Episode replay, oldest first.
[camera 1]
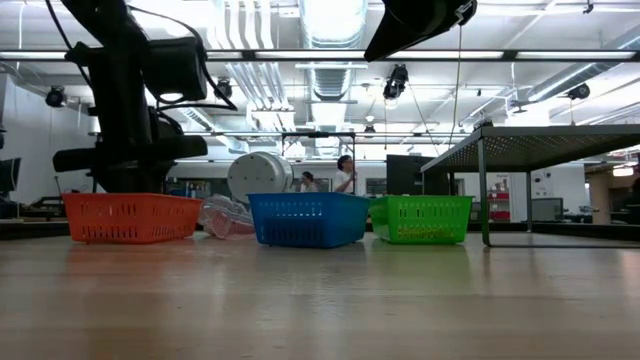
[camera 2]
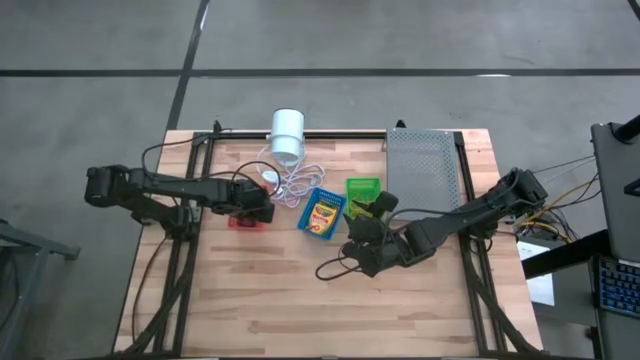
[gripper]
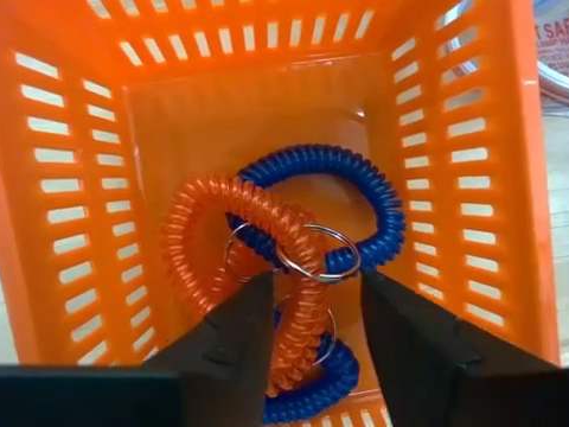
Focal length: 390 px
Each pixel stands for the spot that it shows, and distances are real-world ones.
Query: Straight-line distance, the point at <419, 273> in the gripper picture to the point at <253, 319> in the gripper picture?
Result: 75 millimeters
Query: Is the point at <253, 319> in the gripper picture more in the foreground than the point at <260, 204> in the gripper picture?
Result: yes
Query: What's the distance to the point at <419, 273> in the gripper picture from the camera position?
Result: 128 millimeters
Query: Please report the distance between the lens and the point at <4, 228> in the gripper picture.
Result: 74 millimeters
